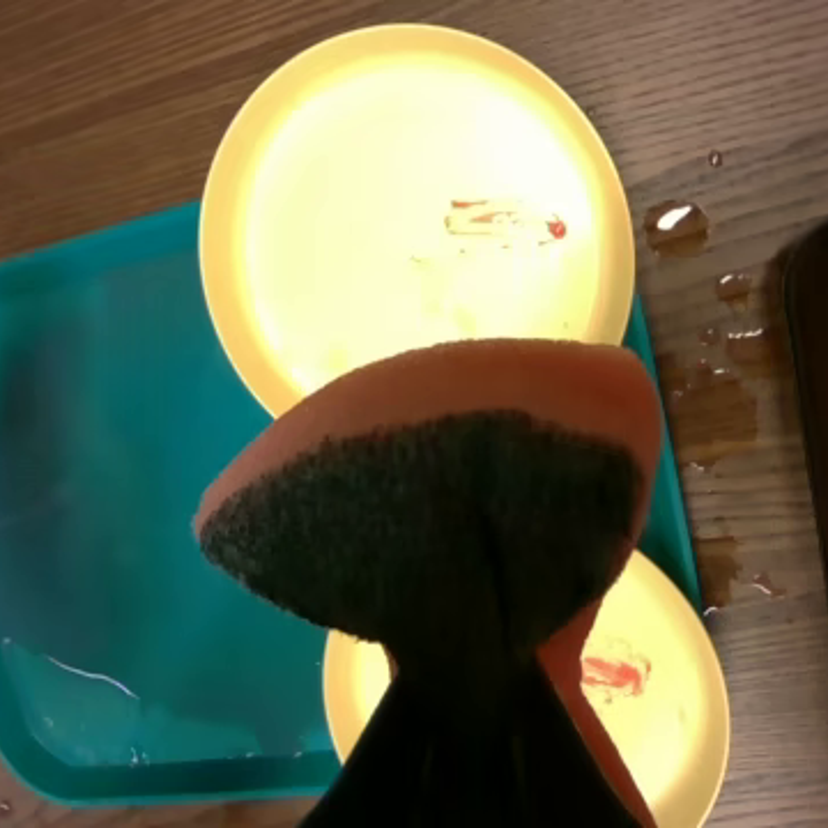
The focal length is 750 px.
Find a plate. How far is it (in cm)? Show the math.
Pixel: (417, 210)
Opposite edges: (202, 246), (609, 161)
Size in pixels = sqrt((609 - 202)^2 + (246 - 161)^2) = 416 px
True size: about 17.6 cm
Distance = focal length * true size / size in pixels = 750 * 17.6 / 416 = 31.7 cm
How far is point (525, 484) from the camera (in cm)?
8.8
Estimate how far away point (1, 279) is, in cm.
38.2
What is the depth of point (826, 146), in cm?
29.2
